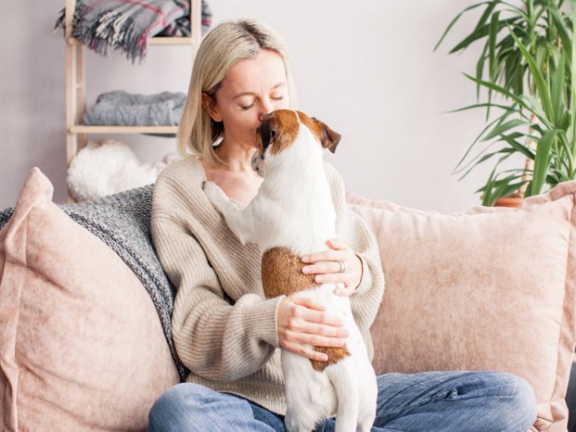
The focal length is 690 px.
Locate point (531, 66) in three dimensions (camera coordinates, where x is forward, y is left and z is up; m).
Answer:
(2.29, -0.81, 0.50)

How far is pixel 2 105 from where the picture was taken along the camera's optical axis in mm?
3509

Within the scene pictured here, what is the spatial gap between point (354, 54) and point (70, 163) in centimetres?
146

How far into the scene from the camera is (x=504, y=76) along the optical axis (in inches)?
128

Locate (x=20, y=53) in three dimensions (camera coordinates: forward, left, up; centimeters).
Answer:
(347, 136, 83)

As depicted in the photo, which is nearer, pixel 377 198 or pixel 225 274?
pixel 225 274

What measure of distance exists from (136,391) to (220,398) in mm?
177

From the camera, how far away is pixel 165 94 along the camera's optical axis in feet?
10.5

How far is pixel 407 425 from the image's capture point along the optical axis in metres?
1.40

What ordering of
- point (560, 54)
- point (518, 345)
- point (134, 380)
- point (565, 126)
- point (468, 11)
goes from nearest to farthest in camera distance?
point (134, 380) → point (518, 345) → point (565, 126) → point (560, 54) → point (468, 11)

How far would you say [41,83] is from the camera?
3.49 metres

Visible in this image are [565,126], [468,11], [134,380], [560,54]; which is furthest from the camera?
[468,11]

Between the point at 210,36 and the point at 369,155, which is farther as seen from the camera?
the point at 369,155

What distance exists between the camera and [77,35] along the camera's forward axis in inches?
119

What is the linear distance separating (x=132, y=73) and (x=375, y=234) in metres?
2.08

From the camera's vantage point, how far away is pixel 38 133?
351 cm

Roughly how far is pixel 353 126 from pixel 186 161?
6.08ft

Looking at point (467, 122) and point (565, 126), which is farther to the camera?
point (467, 122)

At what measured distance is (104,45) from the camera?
301cm

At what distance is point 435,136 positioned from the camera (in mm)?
3407

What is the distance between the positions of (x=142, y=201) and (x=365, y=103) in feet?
6.36

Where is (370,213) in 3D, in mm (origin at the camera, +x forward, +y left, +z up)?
(1853, -222, 6)

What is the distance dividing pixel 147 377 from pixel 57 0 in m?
2.64
